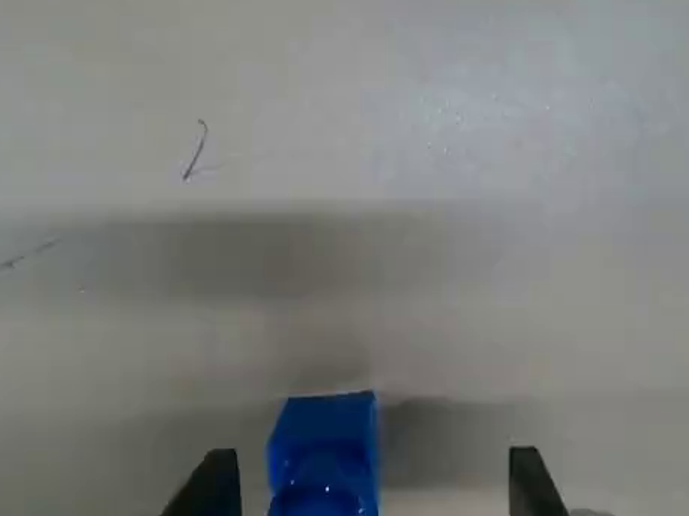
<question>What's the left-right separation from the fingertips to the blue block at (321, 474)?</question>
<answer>About 1.4 centimeters to the left.</answer>
